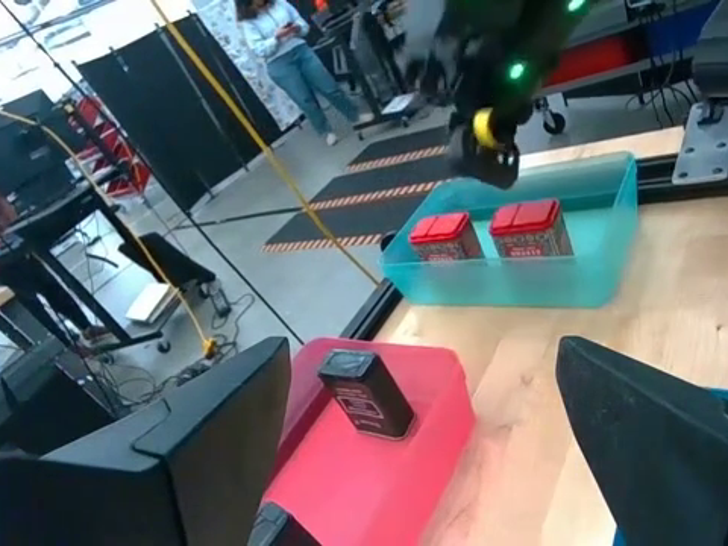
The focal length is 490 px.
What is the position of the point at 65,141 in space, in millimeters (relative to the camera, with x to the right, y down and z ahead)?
(-1626, -716, 2708)

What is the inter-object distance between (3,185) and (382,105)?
324.9 cm

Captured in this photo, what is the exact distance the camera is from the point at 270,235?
3.777m

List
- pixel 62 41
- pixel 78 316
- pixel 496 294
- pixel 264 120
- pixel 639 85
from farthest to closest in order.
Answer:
1. pixel 264 120
2. pixel 62 41
3. pixel 78 316
4. pixel 639 85
5. pixel 496 294

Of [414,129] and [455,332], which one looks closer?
[455,332]

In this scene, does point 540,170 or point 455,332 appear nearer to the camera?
point 455,332

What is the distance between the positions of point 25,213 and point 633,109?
333.9 cm

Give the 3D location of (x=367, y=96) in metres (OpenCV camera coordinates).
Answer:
(0.038, -1.690, 4.716)

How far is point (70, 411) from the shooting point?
2.150 metres

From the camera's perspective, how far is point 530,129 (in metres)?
3.014

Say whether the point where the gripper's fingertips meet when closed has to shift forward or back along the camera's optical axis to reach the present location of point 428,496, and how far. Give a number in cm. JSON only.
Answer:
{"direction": "forward", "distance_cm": 24.8}

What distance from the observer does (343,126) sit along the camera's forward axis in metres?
5.482

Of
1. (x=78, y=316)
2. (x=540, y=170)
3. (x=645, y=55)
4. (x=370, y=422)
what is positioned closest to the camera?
(x=370, y=422)

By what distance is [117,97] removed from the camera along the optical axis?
194.63 inches

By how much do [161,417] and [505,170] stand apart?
13.82 inches

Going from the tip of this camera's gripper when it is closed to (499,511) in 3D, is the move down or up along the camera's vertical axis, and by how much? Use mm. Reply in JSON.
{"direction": "down", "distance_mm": 148}

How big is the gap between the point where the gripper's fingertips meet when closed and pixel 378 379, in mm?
310

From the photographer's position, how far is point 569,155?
28.07 inches

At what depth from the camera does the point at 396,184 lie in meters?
3.402

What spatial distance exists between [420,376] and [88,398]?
2.255 metres

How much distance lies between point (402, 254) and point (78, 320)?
3.130 meters

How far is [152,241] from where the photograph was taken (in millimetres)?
3108

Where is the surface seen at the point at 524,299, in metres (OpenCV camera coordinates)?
(0.163, 0.027, 0.495)

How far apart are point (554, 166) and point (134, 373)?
2897 mm

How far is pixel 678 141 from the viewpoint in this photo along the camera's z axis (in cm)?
60.2

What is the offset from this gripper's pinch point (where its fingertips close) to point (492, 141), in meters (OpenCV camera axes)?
(0.086, -0.121, 0.267)

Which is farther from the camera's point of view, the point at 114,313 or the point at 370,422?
the point at 114,313
